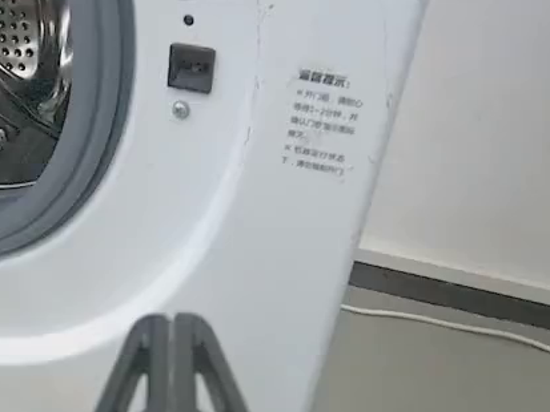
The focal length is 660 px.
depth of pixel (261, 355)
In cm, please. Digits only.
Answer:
37.9
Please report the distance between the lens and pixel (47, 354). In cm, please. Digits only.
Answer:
42.5
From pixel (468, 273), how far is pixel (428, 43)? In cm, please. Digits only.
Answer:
32.0
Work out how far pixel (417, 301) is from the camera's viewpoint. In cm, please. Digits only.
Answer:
98.2
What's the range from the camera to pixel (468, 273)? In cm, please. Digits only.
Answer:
94.8
